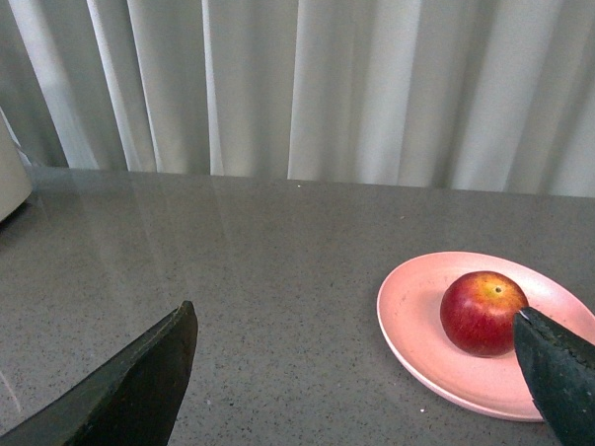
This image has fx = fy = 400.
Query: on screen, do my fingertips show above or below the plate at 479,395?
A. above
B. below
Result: A.
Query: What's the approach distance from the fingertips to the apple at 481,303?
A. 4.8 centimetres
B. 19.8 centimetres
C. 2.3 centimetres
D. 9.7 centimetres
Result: B.
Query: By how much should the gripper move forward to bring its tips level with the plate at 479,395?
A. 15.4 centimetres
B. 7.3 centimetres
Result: A.
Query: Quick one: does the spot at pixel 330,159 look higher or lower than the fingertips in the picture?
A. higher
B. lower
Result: A.
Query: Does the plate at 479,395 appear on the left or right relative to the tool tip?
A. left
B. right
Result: B.
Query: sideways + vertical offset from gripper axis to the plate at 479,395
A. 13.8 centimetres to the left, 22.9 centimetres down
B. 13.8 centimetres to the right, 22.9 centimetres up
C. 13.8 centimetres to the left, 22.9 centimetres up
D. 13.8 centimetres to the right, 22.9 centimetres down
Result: D.
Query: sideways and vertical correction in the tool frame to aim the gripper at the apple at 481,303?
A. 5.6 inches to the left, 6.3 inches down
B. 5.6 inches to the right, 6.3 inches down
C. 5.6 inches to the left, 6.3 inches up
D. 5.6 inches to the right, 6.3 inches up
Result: B.
